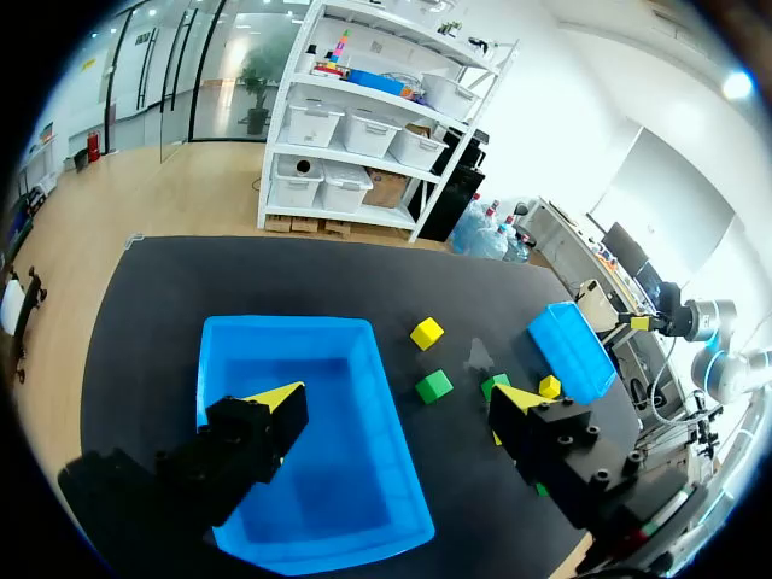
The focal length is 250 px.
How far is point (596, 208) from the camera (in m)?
2.828
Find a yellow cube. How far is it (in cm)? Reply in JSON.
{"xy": [427, 332], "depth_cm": 34.8}
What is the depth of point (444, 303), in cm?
44.4
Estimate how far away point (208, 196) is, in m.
1.377
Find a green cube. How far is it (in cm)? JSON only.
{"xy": [436, 385], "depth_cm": 29.4}
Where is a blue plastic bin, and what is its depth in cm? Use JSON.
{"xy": [563, 337], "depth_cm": 41.9}
